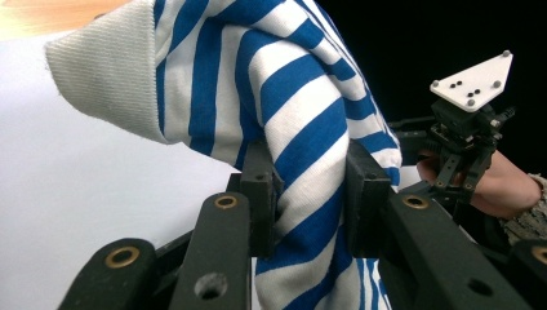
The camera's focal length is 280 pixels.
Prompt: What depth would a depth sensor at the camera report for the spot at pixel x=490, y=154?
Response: 11.1 in.

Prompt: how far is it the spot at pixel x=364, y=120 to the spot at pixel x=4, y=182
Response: 10.5 in.

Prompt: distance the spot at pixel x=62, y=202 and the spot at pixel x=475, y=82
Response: 15.2 in.

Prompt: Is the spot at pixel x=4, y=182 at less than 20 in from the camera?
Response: Yes.

